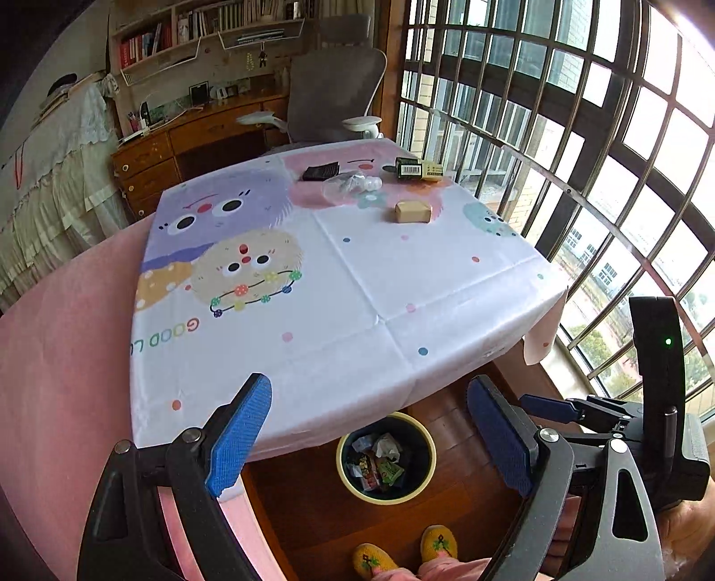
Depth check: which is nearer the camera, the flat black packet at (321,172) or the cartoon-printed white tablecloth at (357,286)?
the cartoon-printed white tablecloth
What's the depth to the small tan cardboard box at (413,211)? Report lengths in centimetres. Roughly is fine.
45 cm
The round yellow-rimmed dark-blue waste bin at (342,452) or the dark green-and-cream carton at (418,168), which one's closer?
the dark green-and-cream carton
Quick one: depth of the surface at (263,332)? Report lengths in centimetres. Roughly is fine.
32 cm
